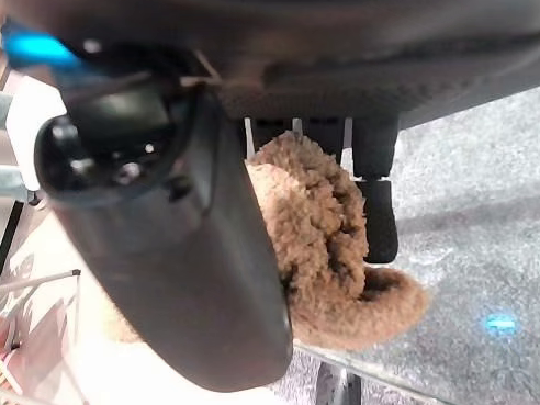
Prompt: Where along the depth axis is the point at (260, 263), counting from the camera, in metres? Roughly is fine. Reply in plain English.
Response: In this image, the depth of the point at (260, 263) is roughly 0.07 metres.

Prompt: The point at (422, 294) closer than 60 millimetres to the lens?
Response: No

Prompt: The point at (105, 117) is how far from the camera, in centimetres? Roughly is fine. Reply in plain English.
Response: The estimated depth of the point at (105, 117) from the camera is 5 centimetres.

